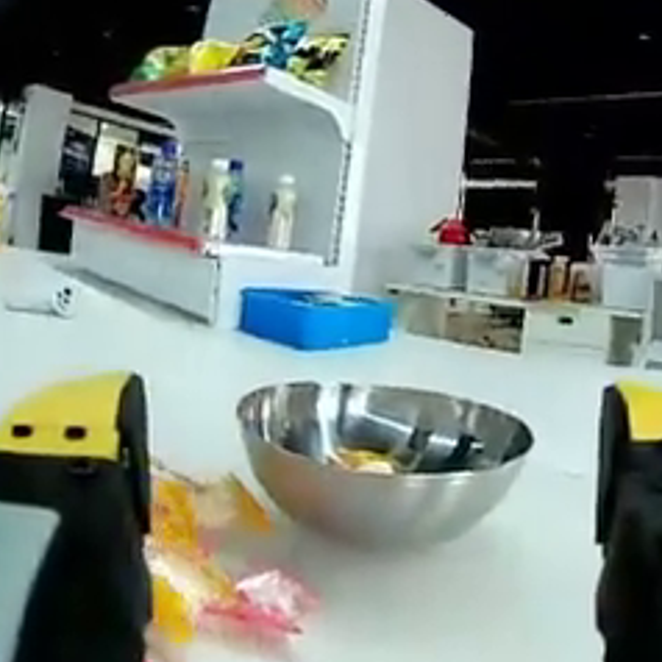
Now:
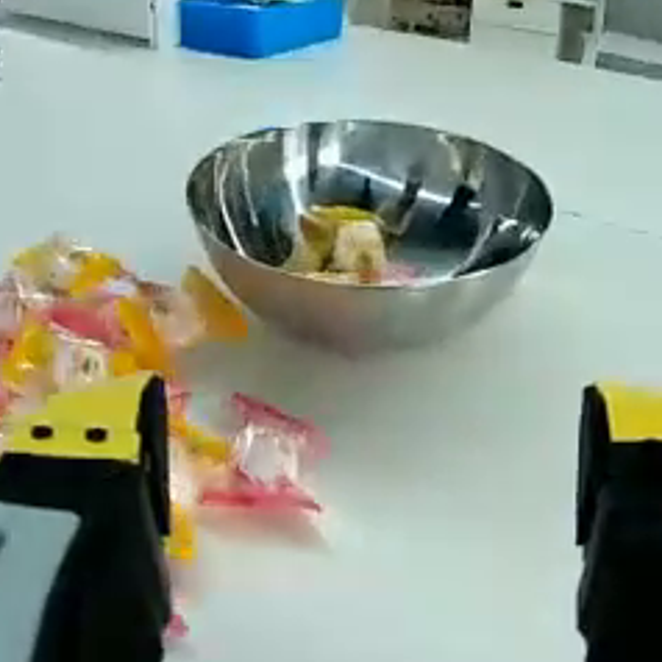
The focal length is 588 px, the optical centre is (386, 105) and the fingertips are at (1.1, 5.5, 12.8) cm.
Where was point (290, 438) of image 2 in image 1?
[287, 583]
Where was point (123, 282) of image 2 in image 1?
[167, 473]
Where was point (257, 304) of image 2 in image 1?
[281, 494]
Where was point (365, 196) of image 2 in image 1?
[385, 443]
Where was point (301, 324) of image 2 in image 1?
[316, 509]
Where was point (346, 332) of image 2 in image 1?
[353, 513]
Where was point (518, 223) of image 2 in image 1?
[509, 457]
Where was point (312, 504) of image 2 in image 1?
[301, 632]
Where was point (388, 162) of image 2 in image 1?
[404, 414]
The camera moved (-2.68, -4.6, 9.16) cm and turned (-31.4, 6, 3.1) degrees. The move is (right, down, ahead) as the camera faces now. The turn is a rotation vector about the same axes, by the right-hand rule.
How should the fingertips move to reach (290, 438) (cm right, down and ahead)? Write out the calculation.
Match in image 1: (287, 583)
Lens distortion: too large to triangulate
Depth by eye ≈ 22.4 cm
Right of the camera ≈ -4.2 cm
Down from the camera ≈ 14.5 cm
Offset = (right, down, depth) - fingertips = (-4.2, 14.5, 22.4) - (1.1, 5.5, 12.8) = (-5.3, 9.0, 9.6) cm
Between the fingers? no
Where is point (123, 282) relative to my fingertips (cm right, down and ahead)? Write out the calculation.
Match in image 1: (167, 473)
Lens distortion: too large to triangulate
Depth by eye ≈ 32.0 cm
Right of the camera ≈ -15.9 cm
Down from the camera ≈ 10.7 cm
Offset = (right, down, depth) - fingertips = (-15.9, 10.7, 32.0) - (1.1, 5.5, 12.8) = (-17.0, 5.2, 19.2) cm
Between the fingers? no
